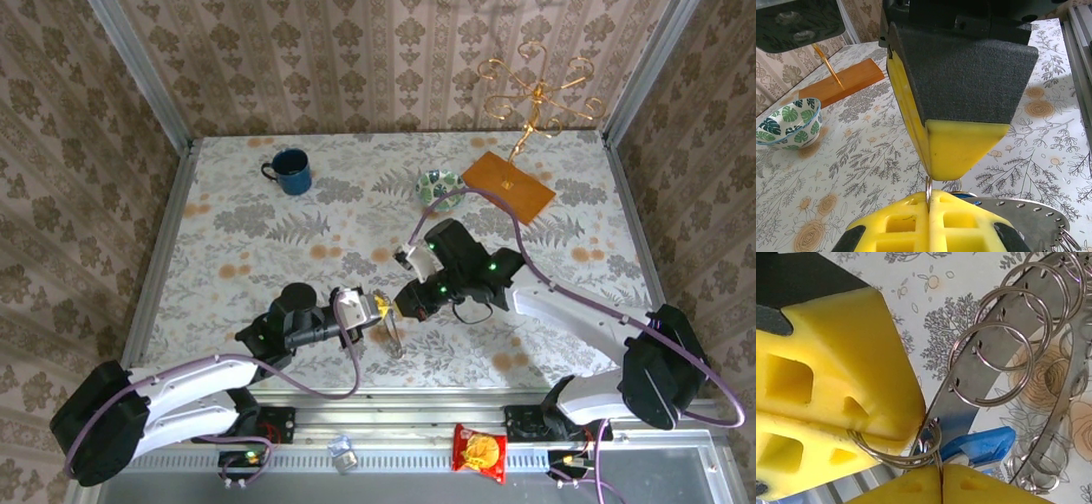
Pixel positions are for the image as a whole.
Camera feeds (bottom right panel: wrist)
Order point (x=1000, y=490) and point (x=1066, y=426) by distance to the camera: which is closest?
point (x=1000, y=490)
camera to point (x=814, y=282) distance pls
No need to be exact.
~4 in
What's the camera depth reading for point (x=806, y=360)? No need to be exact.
~3 in
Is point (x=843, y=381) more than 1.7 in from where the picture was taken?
yes
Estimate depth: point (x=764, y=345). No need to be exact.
~3 in
